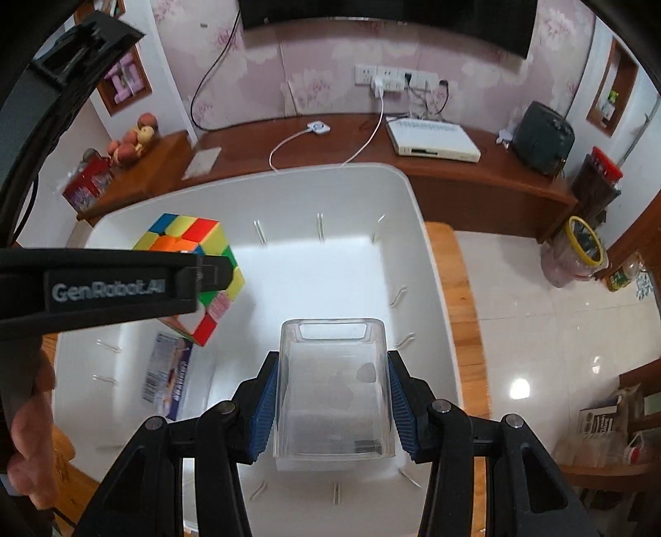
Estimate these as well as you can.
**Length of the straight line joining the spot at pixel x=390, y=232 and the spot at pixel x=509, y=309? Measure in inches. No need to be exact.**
38 in

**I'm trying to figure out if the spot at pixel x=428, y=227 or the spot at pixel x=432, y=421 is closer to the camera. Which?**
the spot at pixel x=432, y=421

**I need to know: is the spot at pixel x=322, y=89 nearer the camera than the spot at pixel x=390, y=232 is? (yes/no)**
no

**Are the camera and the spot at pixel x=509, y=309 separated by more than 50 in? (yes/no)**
no

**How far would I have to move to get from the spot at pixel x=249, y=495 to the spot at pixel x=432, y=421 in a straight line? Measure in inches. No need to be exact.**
6 in

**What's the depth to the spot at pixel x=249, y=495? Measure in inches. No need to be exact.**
5 in

